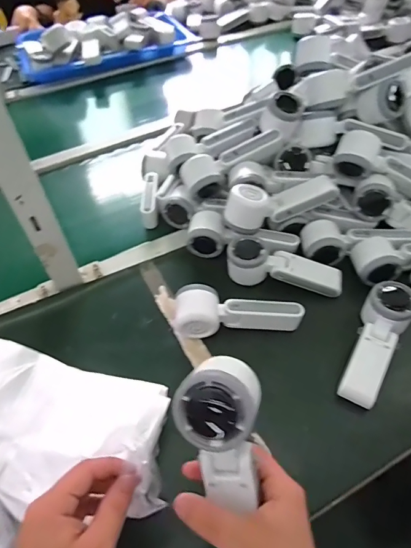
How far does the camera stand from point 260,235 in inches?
23.41

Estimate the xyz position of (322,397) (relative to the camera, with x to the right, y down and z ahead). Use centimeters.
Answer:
(14.8, 15.6, 49.3)

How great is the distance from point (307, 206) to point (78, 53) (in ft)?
2.71

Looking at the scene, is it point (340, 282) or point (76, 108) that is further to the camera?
point (76, 108)

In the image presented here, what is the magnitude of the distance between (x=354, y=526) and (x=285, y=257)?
2.605 feet

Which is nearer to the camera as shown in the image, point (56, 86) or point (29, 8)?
point (56, 86)

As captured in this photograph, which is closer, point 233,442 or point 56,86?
point 233,442

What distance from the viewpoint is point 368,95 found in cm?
63.0

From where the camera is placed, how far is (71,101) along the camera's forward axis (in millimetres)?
1060

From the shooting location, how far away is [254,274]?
1.892ft

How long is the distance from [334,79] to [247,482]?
59.0 centimetres

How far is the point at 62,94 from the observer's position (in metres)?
1.04

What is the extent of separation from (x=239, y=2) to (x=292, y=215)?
3.426 ft

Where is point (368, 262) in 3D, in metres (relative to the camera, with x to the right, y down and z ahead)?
(0.231, -0.017, 0.557)

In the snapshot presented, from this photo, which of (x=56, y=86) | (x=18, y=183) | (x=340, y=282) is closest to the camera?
(x=18, y=183)

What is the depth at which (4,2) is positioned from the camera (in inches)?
54.07

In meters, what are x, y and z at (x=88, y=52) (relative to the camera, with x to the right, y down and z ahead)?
(-0.303, -0.572, 1.012)

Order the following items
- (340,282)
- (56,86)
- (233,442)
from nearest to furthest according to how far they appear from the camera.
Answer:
1. (233,442)
2. (340,282)
3. (56,86)

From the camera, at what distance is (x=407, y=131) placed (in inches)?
25.27

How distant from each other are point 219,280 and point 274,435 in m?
0.23

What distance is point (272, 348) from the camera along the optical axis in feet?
1.78

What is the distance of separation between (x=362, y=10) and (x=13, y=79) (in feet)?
3.35

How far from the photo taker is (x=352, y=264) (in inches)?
23.14
